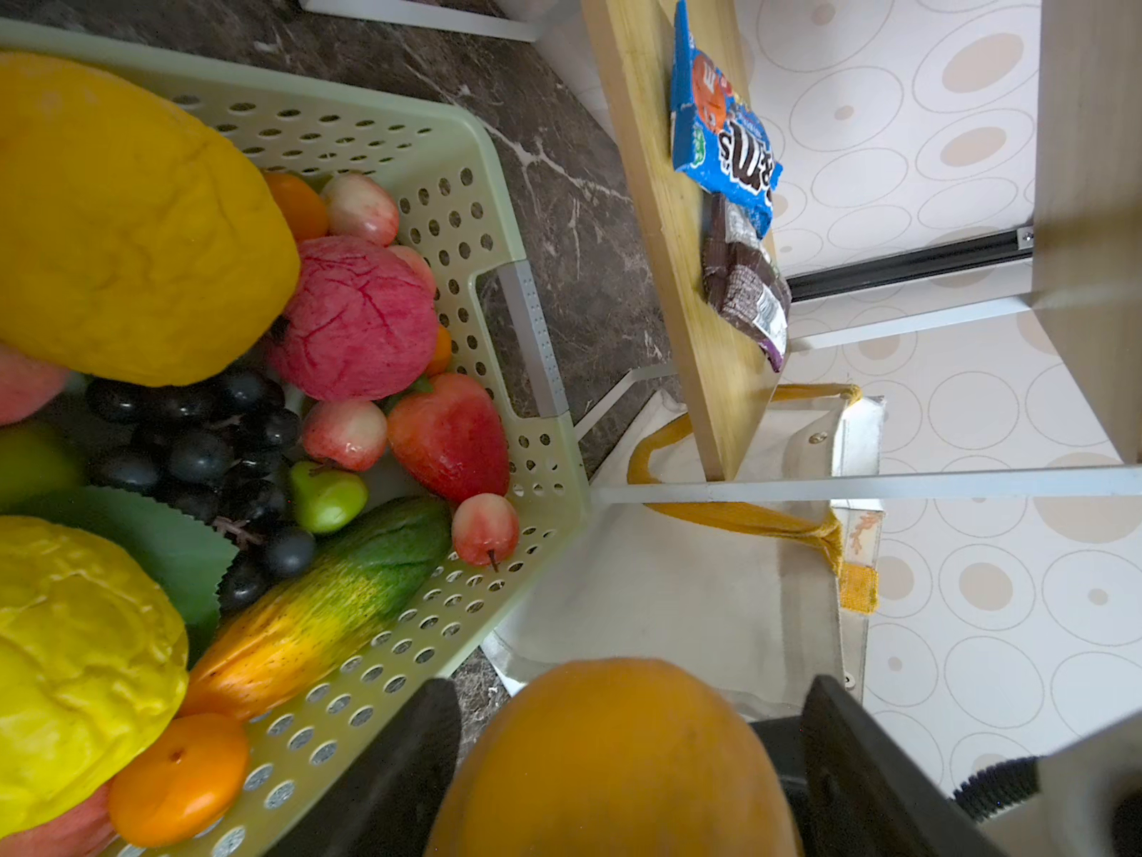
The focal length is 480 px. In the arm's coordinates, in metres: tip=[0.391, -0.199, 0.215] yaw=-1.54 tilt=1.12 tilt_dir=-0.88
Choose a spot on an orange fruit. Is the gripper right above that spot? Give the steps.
Orange fruit: pixel (616, 765)
Where the gripper would land: (241, 608)
Error right in the picture ≈ -0.027 m (measured in the arm's xy plane; from this camera angle, the point appears right of the landing spot)
Error up in the picture ≈ 0.005 m (measured in the arm's xy plane; from this camera angle, the point appears below the landing spot)
Picture right, in the arm's axes = (cos(yaw), sin(yaw)) = (cos(-1.54), sin(-1.54)) = (0.031, -1.000)
Picture up, in the arm's axes = (-sin(yaw), cos(yaw)) = (1.000, 0.031)
Move = error right × picture right + error up × picture up = -0.027 × (0.031, -1.000) + 0.005 × (1.000, 0.031) = (0.004, 0.027) m
Goal = tip + move = (0.391, -0.199) + (0.004, 0.027) = (0.395, -0.172) m
Length of the move = √(0.004² + 0.027²) = 0.027 m
Lined up (within 0.02 m)? 0.027 ≥ 0.02, so no
